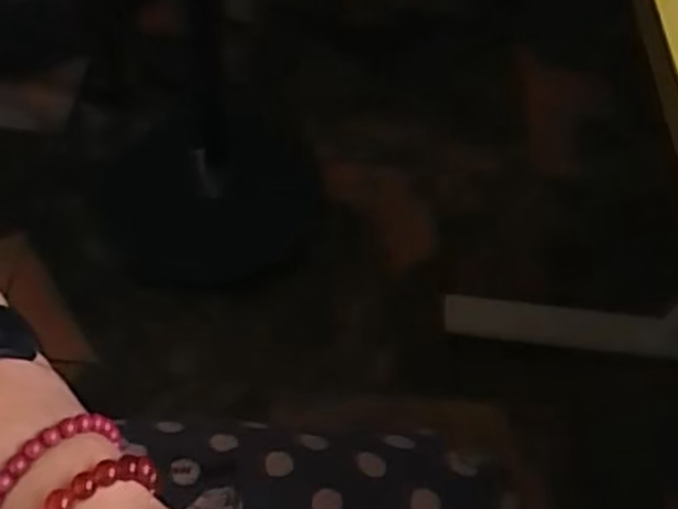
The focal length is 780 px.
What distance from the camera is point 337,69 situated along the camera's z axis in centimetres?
140.4

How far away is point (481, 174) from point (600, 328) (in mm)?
363

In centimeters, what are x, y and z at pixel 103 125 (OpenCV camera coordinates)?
(-41.9, -23.2, 134.1)

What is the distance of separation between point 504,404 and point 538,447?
0.067 metres

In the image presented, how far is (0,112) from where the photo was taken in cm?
126.0

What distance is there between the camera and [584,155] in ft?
4.428

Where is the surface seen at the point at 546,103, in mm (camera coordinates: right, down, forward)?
(369, -275, 1384)

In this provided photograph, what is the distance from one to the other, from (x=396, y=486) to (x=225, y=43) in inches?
42.08

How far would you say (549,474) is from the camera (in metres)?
1.070

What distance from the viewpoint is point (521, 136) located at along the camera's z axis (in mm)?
1385

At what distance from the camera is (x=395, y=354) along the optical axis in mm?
1147

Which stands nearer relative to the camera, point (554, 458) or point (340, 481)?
point (340, 481)

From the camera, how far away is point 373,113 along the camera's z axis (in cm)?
139.0

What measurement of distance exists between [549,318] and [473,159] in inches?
13.97

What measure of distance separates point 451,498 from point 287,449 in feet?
0.343

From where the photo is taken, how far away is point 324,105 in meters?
1.383

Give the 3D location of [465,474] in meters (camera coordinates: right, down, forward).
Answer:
(0.078, 0.134, 0.515)

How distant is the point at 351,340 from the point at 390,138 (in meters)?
0.401

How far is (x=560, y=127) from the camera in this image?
137.2 centimetres
